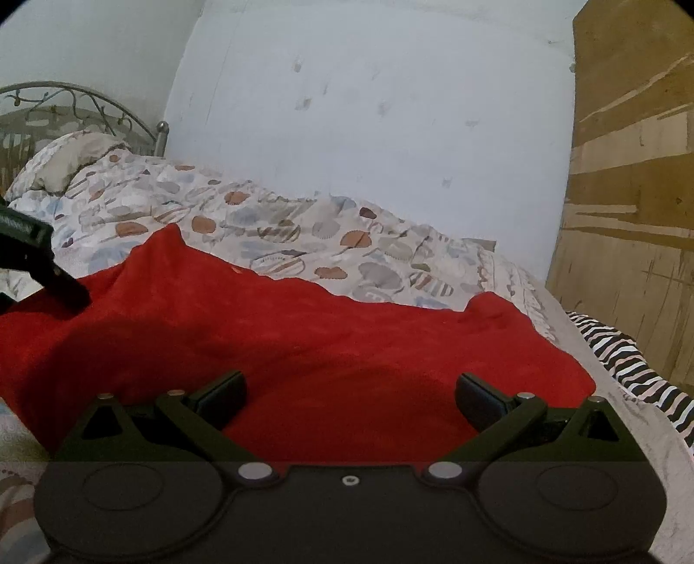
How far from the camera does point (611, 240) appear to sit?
2.854 feet

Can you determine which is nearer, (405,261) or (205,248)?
(205,248)

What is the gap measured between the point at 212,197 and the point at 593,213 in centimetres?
135.3

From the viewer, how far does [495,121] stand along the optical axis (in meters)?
1.308

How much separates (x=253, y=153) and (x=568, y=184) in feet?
5.389

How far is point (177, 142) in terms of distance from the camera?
5.352ft

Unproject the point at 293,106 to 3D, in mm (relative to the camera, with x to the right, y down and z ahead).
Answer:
(-305, -1016, 1476)

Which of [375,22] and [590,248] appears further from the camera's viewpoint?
[375,22]

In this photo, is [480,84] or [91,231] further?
[480,84]

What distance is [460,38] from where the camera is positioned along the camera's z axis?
1224 millimetres

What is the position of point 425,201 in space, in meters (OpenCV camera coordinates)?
(0.352, -0.470, 1.469)

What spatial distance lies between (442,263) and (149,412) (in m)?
0.597

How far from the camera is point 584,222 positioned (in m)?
1.083

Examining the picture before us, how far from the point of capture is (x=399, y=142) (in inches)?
56.28

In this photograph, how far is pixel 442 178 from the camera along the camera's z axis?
1.430 meters

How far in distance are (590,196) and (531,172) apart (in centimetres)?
36.6

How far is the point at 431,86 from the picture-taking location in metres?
1.331

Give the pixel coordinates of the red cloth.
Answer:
[303, 343]
